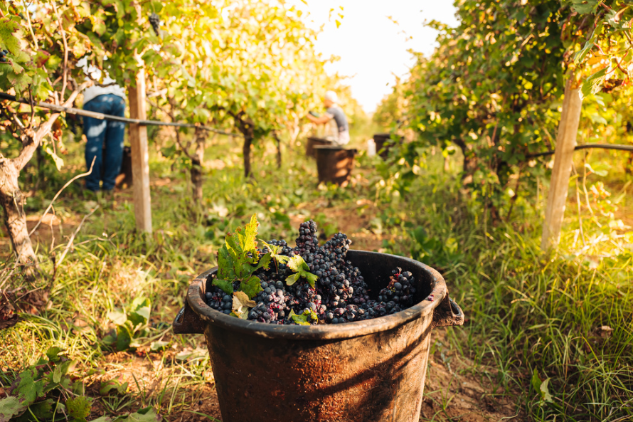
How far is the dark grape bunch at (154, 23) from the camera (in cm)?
289.8
